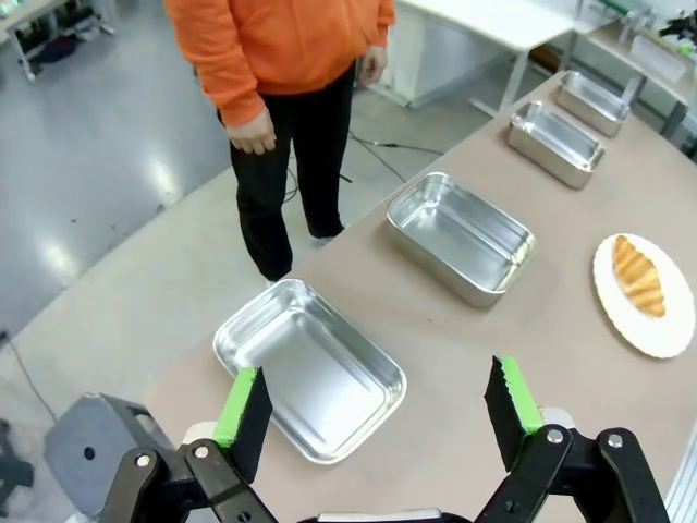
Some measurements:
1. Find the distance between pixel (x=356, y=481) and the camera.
Approx. 374 millimetres
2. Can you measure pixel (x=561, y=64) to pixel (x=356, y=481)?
Approx. 2780 millimetres
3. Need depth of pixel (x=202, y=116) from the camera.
Approx. 2104 millimetres
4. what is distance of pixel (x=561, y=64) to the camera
Approx. 2150 millimetres
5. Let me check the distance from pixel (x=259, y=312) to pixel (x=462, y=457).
Approx. 279 millimetres
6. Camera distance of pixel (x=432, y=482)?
Approx. 374 millimetres
